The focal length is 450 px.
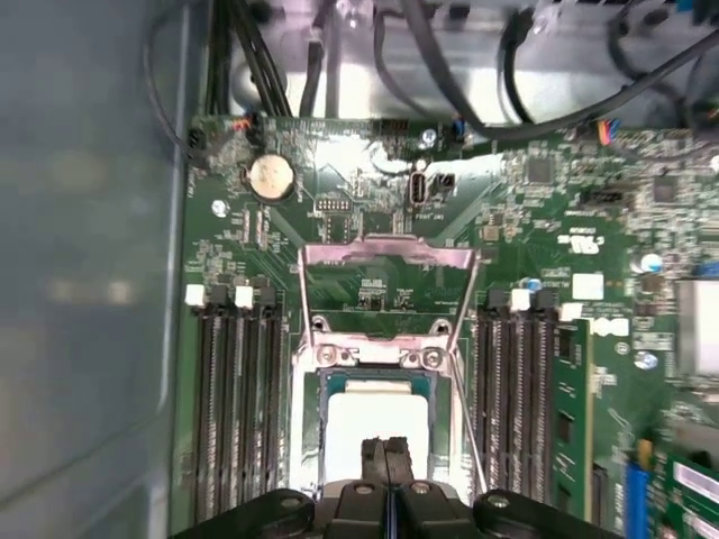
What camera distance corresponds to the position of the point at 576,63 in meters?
0.222

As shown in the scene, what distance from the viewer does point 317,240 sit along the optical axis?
0.203 metres

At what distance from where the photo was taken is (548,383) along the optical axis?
194mm

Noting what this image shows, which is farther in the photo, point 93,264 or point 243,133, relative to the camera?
point 243,133

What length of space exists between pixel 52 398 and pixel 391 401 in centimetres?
12.2

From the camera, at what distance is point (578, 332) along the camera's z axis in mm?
176

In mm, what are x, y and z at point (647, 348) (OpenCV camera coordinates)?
(132, 34, 200)

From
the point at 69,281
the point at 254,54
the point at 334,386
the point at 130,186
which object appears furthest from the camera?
the point at 254,54

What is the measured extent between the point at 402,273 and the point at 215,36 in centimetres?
15.3

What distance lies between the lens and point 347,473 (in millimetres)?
188

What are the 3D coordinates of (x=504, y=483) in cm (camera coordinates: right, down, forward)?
(6.5, 9.2, 19.4)

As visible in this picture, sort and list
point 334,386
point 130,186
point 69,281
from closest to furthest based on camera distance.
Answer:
point 69,281, point 130,186, point 334,386

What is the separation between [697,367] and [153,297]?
234 mm

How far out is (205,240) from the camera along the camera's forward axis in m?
0.203

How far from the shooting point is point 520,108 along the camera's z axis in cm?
21.0

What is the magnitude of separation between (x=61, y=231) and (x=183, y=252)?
79mm

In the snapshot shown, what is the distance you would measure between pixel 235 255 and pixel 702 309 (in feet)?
0.684

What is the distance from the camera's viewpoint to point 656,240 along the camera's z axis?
20.2 centimetres

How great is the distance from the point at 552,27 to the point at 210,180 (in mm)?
186

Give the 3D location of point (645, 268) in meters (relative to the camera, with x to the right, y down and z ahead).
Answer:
(0.131, -0.002, 0.201)

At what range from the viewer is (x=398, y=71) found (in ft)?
0.728

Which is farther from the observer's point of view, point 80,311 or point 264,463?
point 264,463
